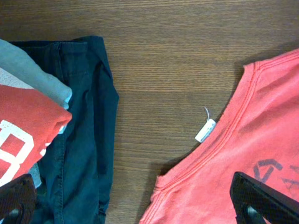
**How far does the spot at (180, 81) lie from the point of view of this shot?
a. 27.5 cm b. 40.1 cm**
a

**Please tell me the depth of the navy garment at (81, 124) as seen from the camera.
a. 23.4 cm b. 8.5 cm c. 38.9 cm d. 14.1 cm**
a

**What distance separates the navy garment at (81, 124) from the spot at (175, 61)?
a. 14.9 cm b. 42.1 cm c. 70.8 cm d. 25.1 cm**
a

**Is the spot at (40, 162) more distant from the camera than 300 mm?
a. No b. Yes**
a

